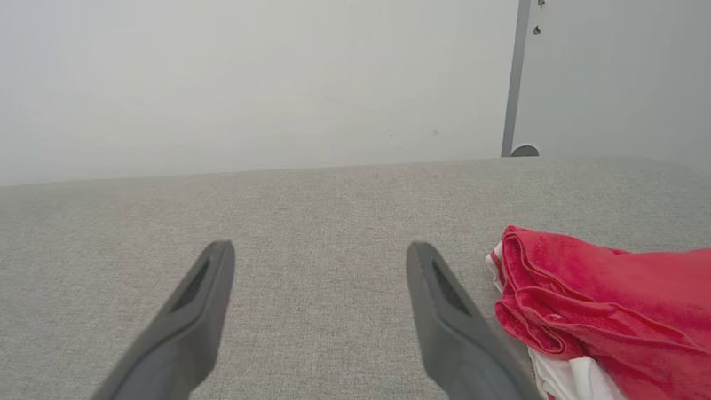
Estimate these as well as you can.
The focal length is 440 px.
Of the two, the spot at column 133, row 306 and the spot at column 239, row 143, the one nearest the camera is the spot at column 133, row 306.
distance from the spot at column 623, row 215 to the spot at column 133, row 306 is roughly 39.0 centimeters
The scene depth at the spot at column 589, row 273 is 26.7 centimeters.
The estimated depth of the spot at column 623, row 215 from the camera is 38.0 centimeters.
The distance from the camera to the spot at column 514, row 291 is 27.9 centimeters.
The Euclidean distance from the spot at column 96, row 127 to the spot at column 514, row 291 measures 67.0 centimeters.
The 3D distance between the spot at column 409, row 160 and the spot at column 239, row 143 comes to 27.1 centimeters.
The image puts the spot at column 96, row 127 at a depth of 67.1 centimeters.
